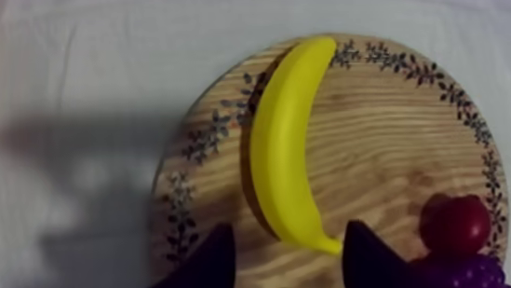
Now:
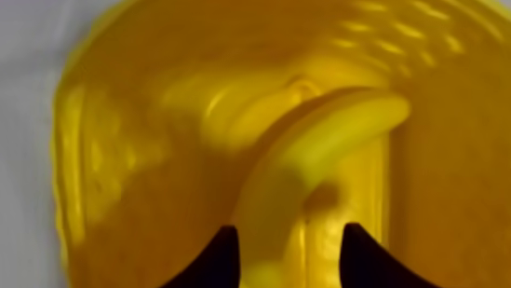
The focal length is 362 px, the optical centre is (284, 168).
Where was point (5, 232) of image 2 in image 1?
out of view
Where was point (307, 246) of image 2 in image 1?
out of view
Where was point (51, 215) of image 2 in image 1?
out of view
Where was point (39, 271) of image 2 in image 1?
out of view
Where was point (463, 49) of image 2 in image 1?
out of view
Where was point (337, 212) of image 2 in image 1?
out of view
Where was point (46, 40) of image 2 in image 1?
out of view
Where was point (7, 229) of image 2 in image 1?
out of view
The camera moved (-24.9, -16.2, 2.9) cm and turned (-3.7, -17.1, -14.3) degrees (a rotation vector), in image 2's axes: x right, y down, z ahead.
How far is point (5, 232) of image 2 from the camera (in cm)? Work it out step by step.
Match in image 1: out of view, so can't triangulate
Estimated depth ≈ 23.4 cm
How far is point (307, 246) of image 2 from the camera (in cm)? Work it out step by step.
Match in image 1: out of view, so can't triangulate
Estimated depth ≈ 22.2 cm
